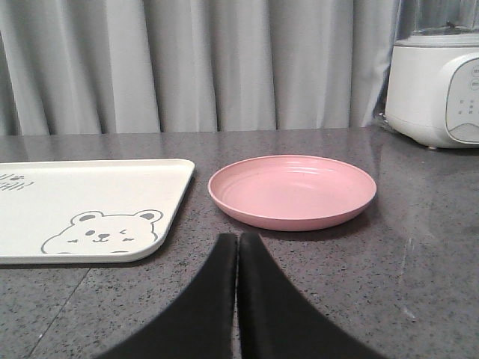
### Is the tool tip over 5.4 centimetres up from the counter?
Yep.

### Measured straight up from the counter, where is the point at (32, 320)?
0.0 centimetres.

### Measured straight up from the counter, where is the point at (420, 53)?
15.8 centimetres.

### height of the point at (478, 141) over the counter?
2.7 centimetres.

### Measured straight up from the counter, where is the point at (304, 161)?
2.3 centimetres.

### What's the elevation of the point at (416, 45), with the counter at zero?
16.9 centimetres.

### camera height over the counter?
20.2 centimetres.

